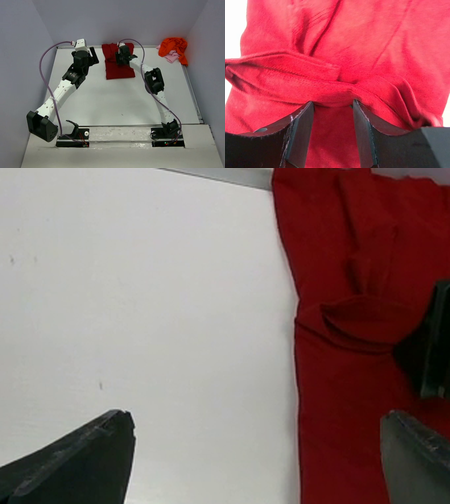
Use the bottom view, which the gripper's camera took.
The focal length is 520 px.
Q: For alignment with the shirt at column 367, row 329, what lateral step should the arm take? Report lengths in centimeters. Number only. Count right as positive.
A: +9.1
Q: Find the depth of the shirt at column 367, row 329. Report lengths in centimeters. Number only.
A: 49.0
